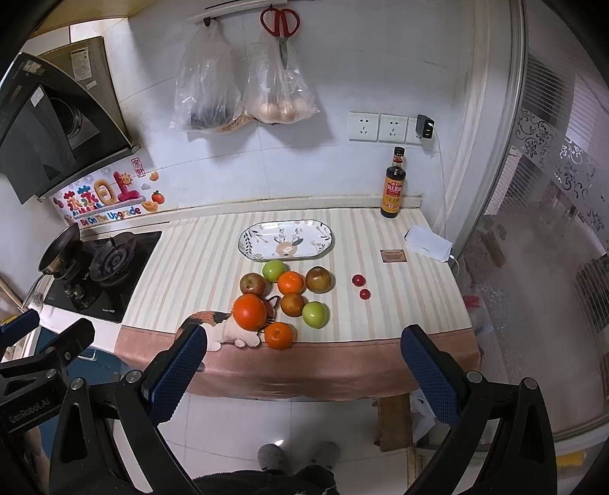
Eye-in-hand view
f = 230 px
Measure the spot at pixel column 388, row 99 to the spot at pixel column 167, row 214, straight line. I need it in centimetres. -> Looks like 87.0 centimetres.
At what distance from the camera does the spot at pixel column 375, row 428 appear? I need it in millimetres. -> Roughly 980 millimetres from the viewpoint.
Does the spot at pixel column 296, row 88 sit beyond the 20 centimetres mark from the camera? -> yes
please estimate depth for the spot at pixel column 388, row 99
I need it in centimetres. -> Roughly 51.4 centimetres.
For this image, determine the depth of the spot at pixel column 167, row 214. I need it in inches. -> Depth: 32.1 inches.
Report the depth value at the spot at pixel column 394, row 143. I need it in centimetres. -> It's about 62.0 centimetres away.
